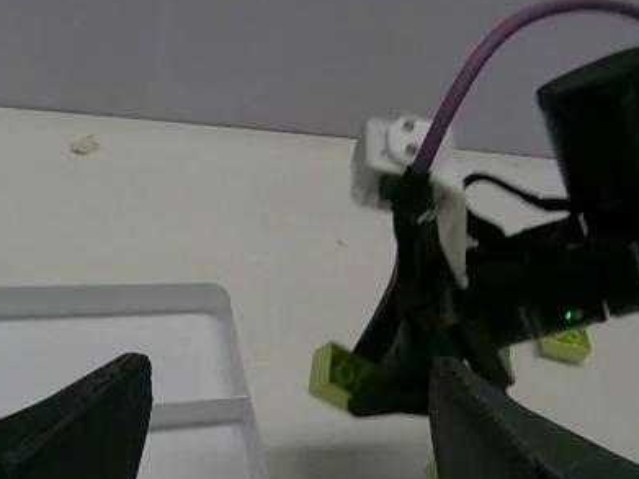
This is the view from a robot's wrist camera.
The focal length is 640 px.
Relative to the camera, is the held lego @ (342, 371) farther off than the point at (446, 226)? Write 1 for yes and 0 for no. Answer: 1
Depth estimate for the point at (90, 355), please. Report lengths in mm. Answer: 467 mm
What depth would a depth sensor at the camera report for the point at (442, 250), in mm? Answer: 293 mm
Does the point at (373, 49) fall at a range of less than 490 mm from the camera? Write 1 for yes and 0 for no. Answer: 0
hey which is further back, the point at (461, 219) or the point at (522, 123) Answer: the point at (522, 123)
